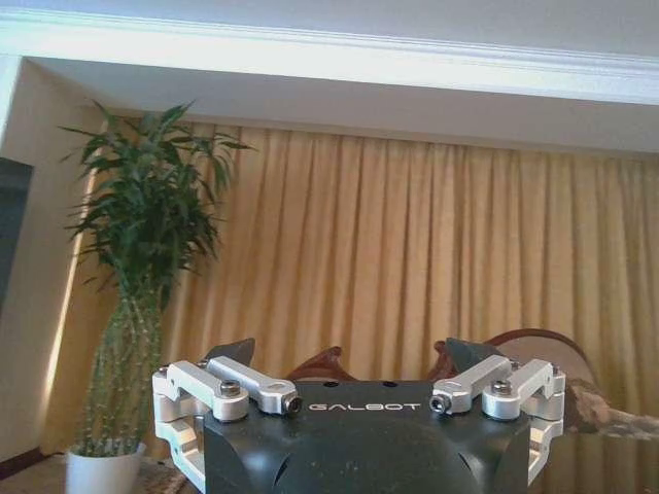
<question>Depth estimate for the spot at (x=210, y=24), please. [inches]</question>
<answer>Looks like 84.5 in.</answer>
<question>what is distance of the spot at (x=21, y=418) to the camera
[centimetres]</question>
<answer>Estimated at 238.3 cm.</answer>
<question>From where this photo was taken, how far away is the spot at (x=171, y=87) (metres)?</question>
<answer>It's 2.396 m away.</answer>
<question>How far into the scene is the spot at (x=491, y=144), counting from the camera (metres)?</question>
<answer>Estimated at 2.865 m.</answer>
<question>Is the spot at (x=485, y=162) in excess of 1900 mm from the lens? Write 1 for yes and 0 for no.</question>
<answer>1</answer>
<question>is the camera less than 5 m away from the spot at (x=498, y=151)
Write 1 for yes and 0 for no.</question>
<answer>1</answer>
